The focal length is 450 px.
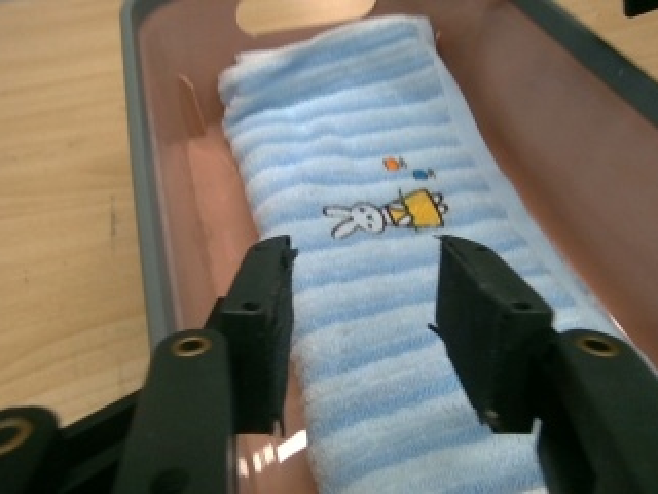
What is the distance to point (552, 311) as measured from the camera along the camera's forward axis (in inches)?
2.82

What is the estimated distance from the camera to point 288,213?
217 millimetres

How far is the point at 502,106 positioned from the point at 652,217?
103 mm

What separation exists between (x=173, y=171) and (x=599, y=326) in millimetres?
199

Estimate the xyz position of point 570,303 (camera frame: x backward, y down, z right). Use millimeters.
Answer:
(-204, 26, 109)

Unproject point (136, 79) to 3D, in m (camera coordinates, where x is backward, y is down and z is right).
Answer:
(-0.167, -0.064, -0.073)

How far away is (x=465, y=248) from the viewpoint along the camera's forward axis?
96mm

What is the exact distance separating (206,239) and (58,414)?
0.328 ft

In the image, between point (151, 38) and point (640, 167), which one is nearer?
point (640, 167)

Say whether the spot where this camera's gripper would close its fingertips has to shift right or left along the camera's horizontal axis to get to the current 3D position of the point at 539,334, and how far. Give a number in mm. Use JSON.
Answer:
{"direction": "right", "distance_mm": 27}

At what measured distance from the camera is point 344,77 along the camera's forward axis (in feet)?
0.858

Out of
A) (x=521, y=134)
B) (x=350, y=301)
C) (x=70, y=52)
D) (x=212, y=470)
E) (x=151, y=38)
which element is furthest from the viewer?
(x=70, y=52)

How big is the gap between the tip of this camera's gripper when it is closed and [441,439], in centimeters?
8.5

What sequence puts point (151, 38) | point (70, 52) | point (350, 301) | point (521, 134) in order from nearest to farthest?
point (350, 301)
point (151, 38)
point (521, 134)
point (70, 52)

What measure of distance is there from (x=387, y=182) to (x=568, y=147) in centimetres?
8.7

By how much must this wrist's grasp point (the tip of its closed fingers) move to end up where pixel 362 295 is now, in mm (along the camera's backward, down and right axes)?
(-81, 14, 8)

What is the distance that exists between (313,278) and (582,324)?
12.0 cm

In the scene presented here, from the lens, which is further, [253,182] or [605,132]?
[253,182]

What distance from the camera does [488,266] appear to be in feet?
0.286

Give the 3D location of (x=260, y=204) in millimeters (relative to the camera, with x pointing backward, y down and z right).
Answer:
(-224, -21, -35)

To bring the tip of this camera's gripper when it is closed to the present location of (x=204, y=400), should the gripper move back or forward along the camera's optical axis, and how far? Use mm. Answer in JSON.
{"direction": "back", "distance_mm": 56}

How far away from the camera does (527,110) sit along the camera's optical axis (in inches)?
9.20

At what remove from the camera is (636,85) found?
0.177m

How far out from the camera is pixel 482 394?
0.080 metres

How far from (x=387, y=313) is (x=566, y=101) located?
130 mm

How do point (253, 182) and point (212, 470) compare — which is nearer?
point (212, 470)

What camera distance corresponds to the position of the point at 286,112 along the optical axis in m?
0.256
